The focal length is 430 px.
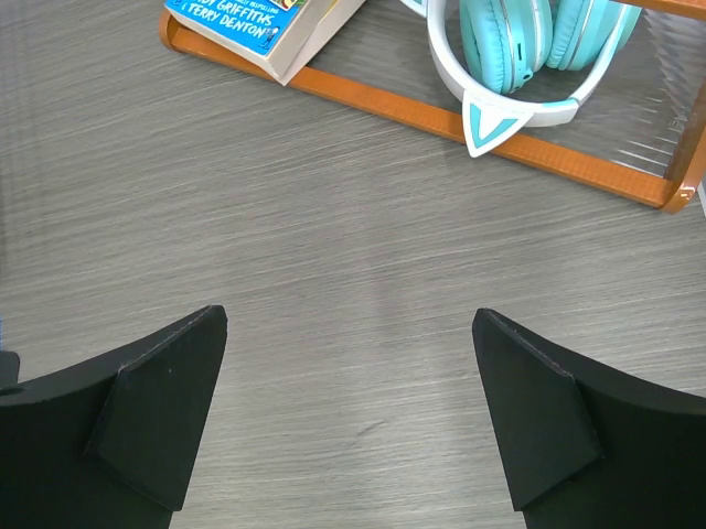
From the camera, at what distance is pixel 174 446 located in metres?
0.109

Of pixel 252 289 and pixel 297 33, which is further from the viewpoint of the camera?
pixel 252 289

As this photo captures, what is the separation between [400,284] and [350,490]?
0.177 meters

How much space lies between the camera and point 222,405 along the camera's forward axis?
0.389 m

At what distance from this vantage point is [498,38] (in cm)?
30.1

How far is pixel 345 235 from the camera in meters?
0.389

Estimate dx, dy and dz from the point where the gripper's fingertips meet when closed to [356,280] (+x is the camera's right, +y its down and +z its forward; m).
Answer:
(0.005, -0.003, 0.232)

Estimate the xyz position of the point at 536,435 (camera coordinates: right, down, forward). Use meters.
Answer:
(0.042, 0.039, 0.098)

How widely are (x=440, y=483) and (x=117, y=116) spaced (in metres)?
0.479

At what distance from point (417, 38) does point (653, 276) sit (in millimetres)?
287

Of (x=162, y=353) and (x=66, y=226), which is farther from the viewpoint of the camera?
(x=66, y=226)

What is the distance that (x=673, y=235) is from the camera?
33.5cm

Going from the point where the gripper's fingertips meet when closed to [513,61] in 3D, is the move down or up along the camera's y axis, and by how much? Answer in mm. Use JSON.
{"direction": "up", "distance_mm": 162}

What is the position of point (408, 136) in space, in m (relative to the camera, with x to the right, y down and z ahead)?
(0.049, -0.116, 0.390)

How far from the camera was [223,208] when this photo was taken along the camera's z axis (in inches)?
16.43

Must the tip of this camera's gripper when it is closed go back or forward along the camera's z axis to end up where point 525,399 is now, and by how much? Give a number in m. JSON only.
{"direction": "back", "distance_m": 0.045}

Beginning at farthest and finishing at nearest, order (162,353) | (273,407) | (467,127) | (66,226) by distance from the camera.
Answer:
(66,226)
(273,407)
(467,127)
(162,353)

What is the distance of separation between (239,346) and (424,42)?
0.326 metres

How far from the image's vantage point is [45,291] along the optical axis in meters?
0.446

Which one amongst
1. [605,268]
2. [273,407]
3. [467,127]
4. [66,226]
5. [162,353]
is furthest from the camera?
[66,226]

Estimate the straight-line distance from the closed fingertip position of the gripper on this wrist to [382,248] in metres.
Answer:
0.235

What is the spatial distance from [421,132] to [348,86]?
0.255 ft

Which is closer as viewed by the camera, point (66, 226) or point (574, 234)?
point (574, 234)

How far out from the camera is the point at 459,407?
349mm

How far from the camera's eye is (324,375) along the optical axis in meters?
0.375

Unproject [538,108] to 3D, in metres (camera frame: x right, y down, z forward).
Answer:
(0.131, -0.111, 0.306)

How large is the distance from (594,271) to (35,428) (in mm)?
369
